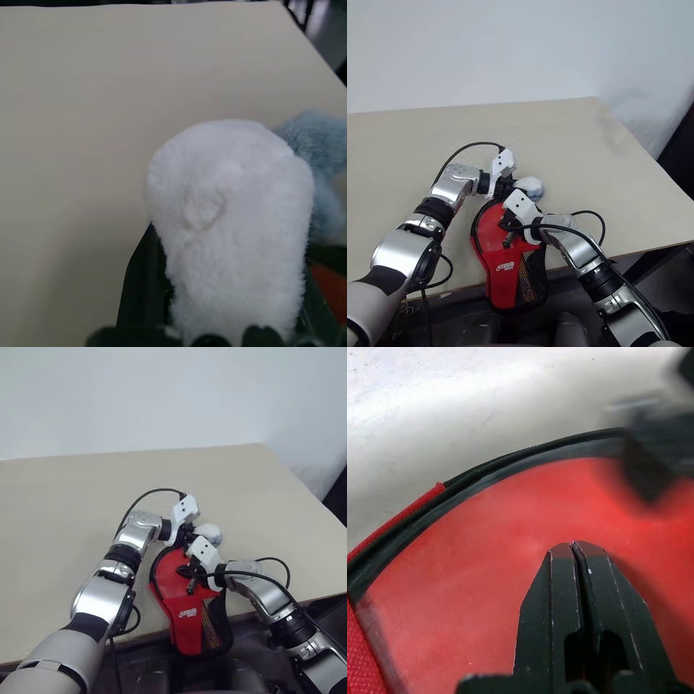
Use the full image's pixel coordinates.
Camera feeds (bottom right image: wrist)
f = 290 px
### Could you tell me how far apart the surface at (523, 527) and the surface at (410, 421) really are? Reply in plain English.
Taking depth into account, the surface at (523, 527) and the surface at (410, 421) are 10.0 centimeters apart.

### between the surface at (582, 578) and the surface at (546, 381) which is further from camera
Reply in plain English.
Looking at the surface at (582, 578) and the surface at (546, 381), the one further back is the surface at (546, 381).

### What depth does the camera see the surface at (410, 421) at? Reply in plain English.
From where the picture was taken, the surface at (410, 421) is about 16.5 centimeters away.

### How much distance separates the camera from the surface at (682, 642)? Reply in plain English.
The surface at (682, 642) has a depth from the camera of 8.7 centimeters.

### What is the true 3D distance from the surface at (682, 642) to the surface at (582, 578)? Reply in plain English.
From the surface at (682, 642) to the surface at (582, 578) it is 4.3 centimeters.

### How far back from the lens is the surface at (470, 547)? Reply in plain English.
The distance between the lens and the surface at (470, 547) is 11.1 centimeters.

